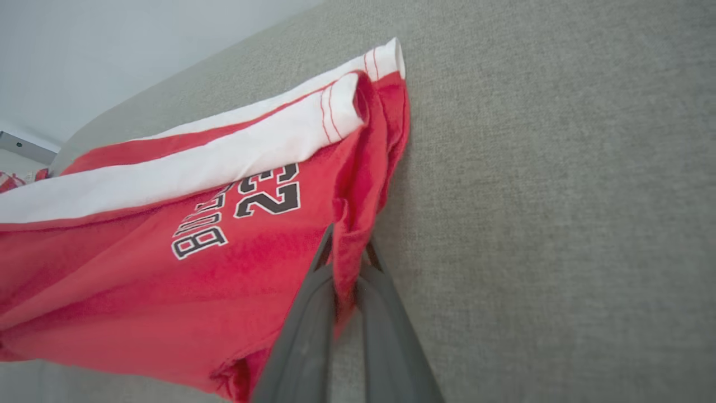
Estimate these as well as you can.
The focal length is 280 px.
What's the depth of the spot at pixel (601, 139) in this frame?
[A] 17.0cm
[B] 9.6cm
B

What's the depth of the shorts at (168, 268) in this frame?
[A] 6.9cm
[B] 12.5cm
B

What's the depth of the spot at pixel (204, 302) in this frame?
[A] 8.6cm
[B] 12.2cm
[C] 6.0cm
B

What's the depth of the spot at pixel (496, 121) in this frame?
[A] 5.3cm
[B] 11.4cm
B

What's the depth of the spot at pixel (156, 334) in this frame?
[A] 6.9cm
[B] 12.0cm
B

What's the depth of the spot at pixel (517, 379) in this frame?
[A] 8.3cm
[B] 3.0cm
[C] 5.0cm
A

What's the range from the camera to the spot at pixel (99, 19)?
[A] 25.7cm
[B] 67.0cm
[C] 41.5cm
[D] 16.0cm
C

